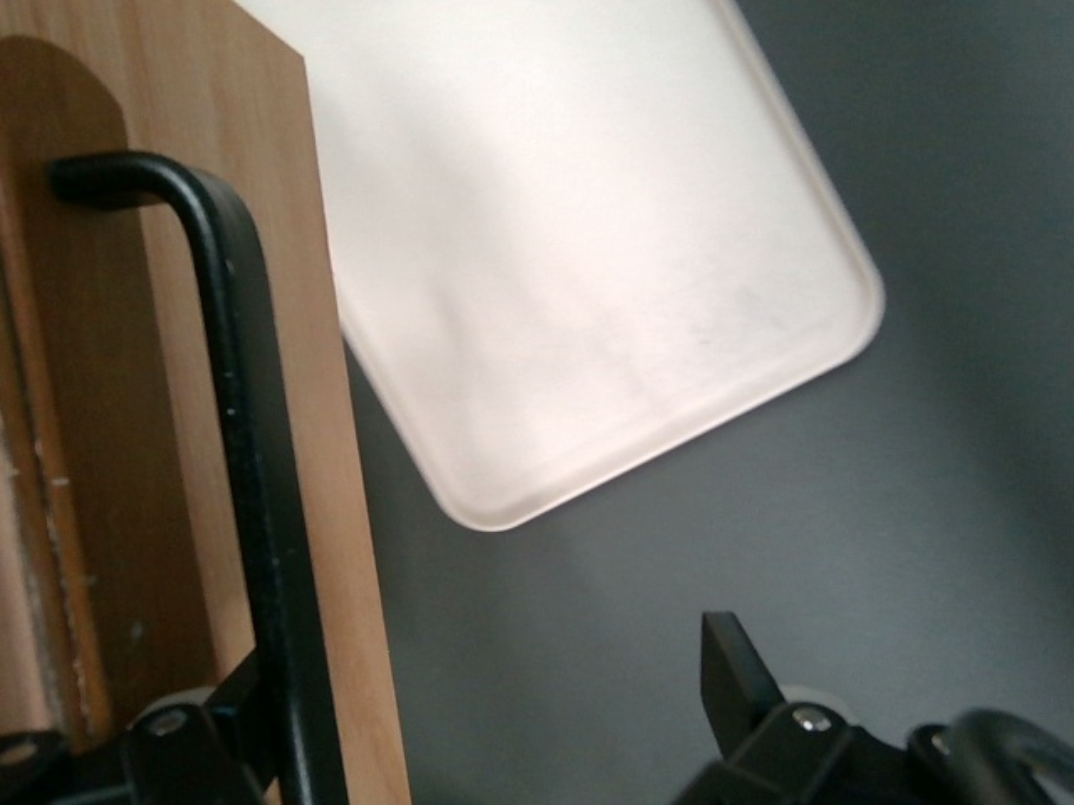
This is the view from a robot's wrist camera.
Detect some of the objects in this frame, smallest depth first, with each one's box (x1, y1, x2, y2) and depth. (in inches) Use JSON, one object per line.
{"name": "wooden box with handle", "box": [0, 0, 409, 803], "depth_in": 4.6}
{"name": "white plastic tray", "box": [287, 0, 883, 530], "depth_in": 14.5}

